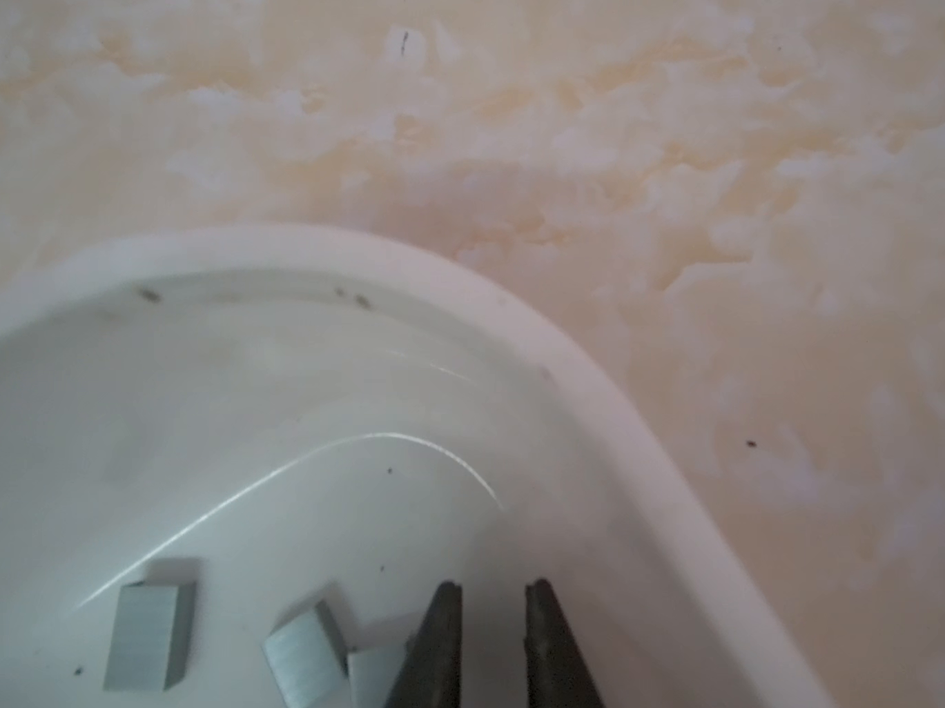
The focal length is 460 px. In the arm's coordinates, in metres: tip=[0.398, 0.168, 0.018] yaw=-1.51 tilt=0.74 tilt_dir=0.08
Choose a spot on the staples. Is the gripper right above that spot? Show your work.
Staples: at (373, 688)
Where the gripper would land: (487, 601)
Error right in the image ≈ -0.023 m
Error up in the image ≈ -0.016 m
Image right, in the arm's axes = (cos(yaw), sin(yaw)) = (cos(-1.51), sin(-1.51)) = (0.061, -0.998)
Image up, in the arm's axes = (-sin(yaw), cos(yaw)) = (0.998, 0.061)
Move = error right × image right + error up × image up = -0.023 × (0.061, -0.998) + (-0.016) × (0.998, 0.061) = (-0.017, 0.022) m
Goal = tip + move = (0.398, 0.168) + (-0.017, 0.022) = (0.381, 0.190) m
Distance to move = √((-0.017)² + 0.022²) = 0.028 m
Lined up (within 0.02 m)? 0.028 ≥ 0.02, so no
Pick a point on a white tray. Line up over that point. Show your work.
White tray: at (337, 250)
Where the gripper would land: (487, 601)
Error right in the image ≈ -0.015 m
Error up in the image ≈ 0.046 m
Image right, in the arm's axes = (cos(yaw), sin(yaw)) = (cos(-1.51), sin(-1.51)) = (0.061, -0.998)
Image up, in the arm's axes = (-sin(yaw), cos(yaw)) = (0.998, 0.061)
Move = error right × image right + error up × image up = -0.015 × (0.061, -0.998) + 0.046 × (0.998, 0.061) = (0.045, 0.018) m
Goal = tip + move = (0.398, 0.168) + (0.045, 0.018) = (0.443, 0.186) m
Distance to move = √(0.045² + 0.018²) = 0.048 m
Already lined up (within 0.02 m)? 0.048 ≥ 0.02, so no
